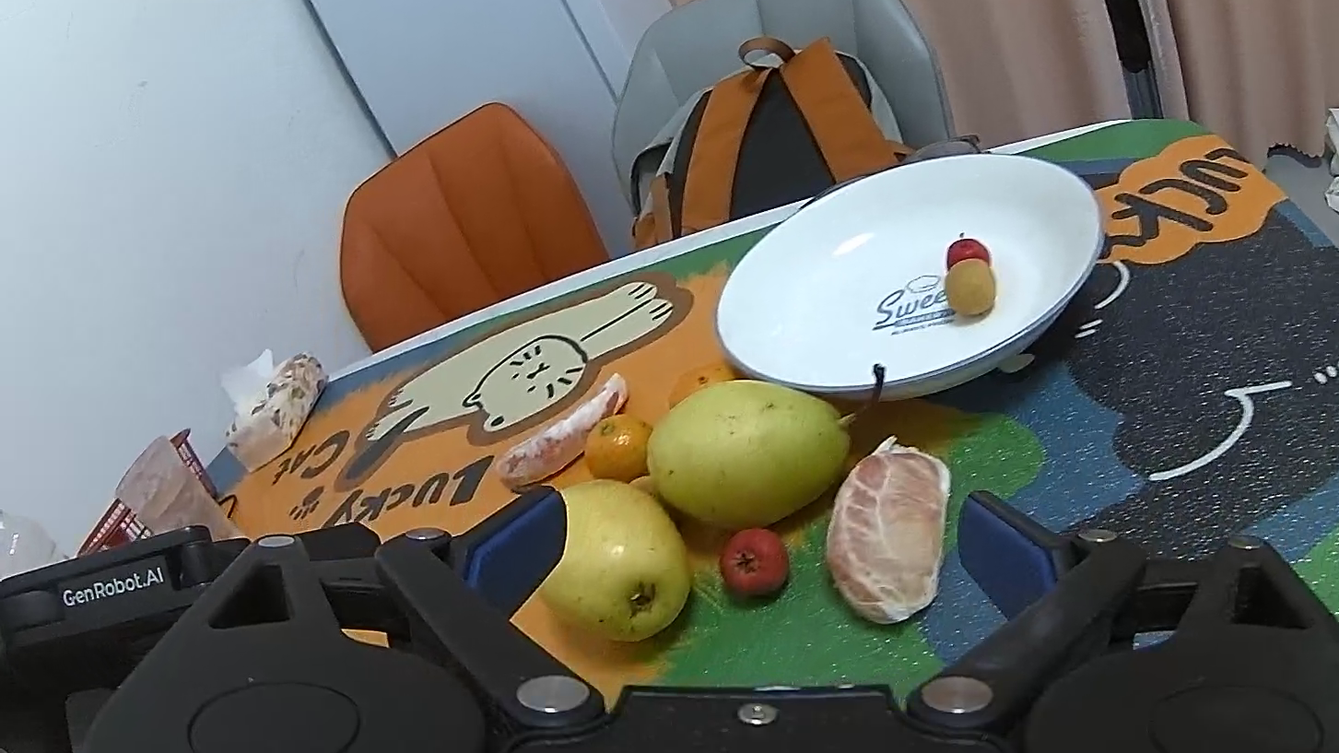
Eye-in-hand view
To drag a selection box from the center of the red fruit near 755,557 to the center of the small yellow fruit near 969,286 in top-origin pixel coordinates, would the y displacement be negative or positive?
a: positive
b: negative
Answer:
b
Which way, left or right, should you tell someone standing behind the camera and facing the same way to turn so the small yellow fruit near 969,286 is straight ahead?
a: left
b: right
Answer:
b
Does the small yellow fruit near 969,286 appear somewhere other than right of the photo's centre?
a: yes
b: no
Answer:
b
